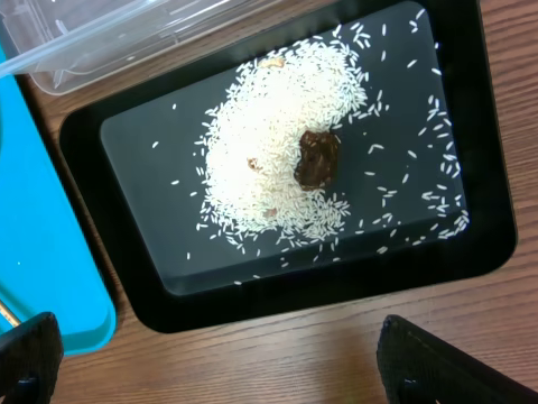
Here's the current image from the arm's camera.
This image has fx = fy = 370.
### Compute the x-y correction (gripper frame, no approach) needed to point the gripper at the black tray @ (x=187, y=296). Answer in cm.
Move 2.8 centimeters left and 14.1 centimeters down.

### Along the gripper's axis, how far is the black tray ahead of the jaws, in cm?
Around 18.7 centimeters forward.

